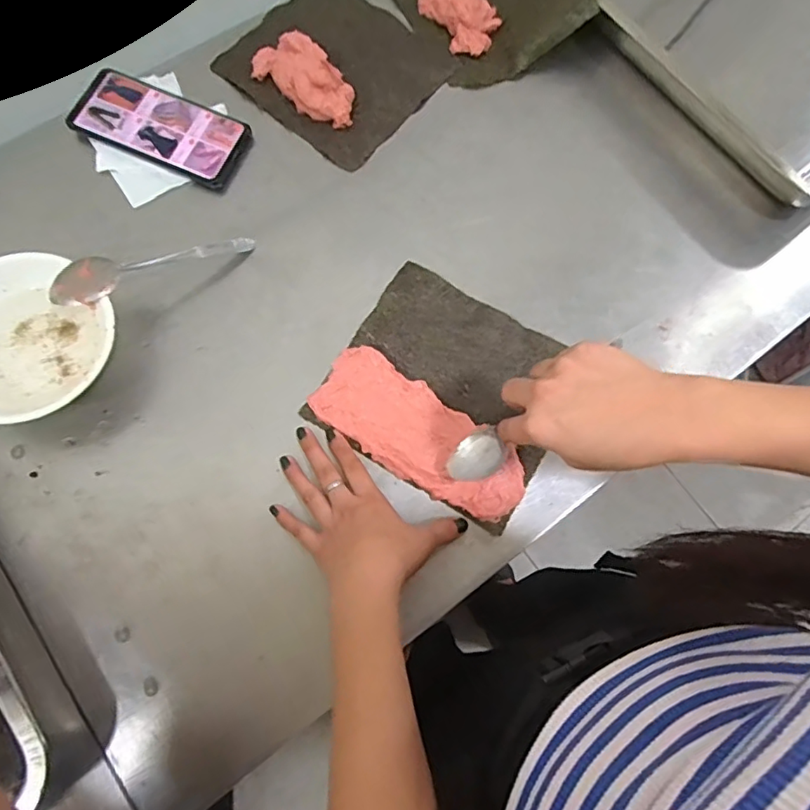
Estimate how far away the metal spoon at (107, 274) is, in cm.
48.5
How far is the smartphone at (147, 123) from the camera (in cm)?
54.5
